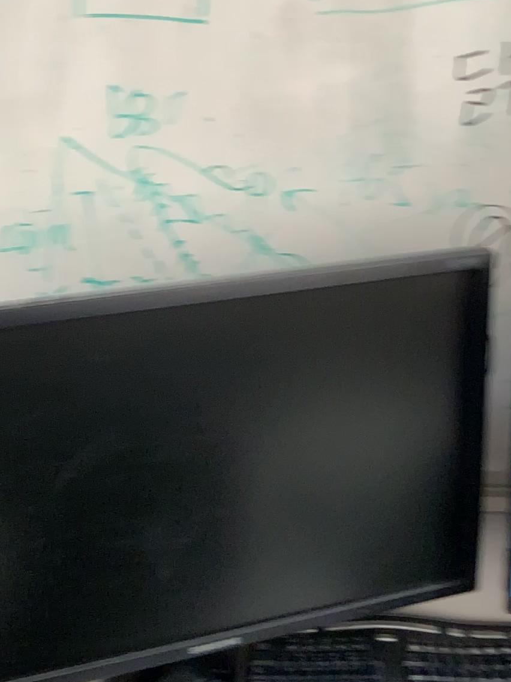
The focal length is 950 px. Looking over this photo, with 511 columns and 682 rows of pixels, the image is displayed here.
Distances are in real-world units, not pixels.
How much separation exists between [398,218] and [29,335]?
1.32 ft

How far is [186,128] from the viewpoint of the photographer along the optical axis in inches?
37.0

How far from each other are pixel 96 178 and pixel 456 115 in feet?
1.20

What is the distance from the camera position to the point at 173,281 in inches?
31.8

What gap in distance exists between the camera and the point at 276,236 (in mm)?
979

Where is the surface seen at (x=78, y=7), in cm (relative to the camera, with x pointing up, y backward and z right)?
(32, -89, -17)

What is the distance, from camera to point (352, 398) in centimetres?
89

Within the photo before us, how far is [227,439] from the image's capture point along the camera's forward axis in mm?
865

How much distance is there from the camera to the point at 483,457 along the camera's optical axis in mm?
1089

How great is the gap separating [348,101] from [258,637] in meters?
0.54

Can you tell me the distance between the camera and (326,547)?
0.94m

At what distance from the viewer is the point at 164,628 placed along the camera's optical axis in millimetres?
918

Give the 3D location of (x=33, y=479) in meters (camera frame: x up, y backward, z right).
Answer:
(-0.12, -0.82, -0.19)

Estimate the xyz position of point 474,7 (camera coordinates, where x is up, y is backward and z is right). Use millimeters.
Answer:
(318, -891, 210)

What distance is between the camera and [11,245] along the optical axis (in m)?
0.99

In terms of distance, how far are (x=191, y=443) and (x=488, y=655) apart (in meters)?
0.46
